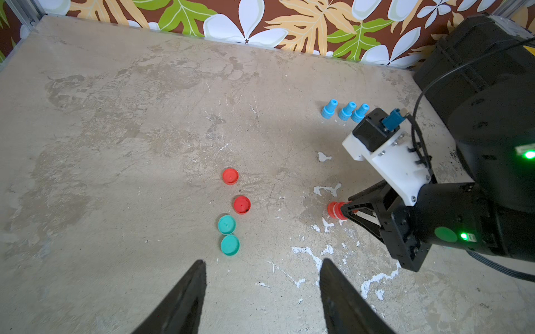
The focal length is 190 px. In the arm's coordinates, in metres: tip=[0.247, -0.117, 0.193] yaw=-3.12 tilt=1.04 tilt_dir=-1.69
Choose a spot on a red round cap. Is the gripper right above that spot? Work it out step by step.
Red round cap: at (242, 203)
Spot straight below the gripper: (233, 280)
Gap right in the image ~ 0.005 m
Gap up in the image ~ 0.098 m
Image right, in the arm's axes = (cos(yaw), sin(yaw)) = (cos(-3.12), sin(-3.12)) = (-1.000, -0.022)
Image up, in the arm's axes = (-sin(yaw), cos(yaw)) = (0.022, -1.000)
Move = gap right * image right + gap up * image up = 0.005 * (-1.000, -0.022) + 0.098 * (0.022, -1.000) = (-0.003, -0.098) m
Goal = tip + move = (0.247, -0.117) + (-0.003, -0.098) = (0.244, -0.215) m
Length of the move = sqrt((-0.003)**2 + (-0.098)**2) = 0.098 m
Lined up (within 0.02 m)? 0.098 >= 0.02, so no
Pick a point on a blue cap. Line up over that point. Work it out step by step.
Blue cap: at (359, 110)
Spot straight below the gripper: (233, 280)
Gap right in the image ~ 0.259 m
Gap up in the image ~ 0.316 m
Image right, in the arm's axes = (cos(yaw), sin(yaw)) = (cos(-3.12), sin(-3.12)) = (-1.000, -0.022)
Image up, in the arm's axes = (-sin(yaw), cos(yaw)) = (0.022, -1.000)
Move = gap right * image right + gap up * image up = 0.259 * (-1.000, -0.022) + 0.316 * (0.022, -1.000) = (-0.252, -0.322) m
Goal = tip + move = (0.247, -0.117) + (-0.252, -0.322) = (-0.005, -0.439) m
Length of the move = sqrt((-0.252)**2 + (-0.322)**2) = 0.409 m
Lined up before the move (within 0.02 m)? 0.409 >= 0.02, so no
